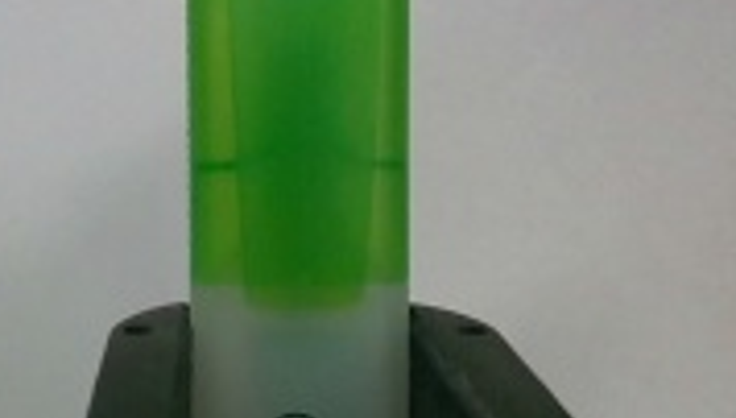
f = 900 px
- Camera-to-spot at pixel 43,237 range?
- 7.9 in
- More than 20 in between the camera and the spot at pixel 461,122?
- No
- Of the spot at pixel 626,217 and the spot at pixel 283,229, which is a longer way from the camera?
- The spot at pixel 626,217
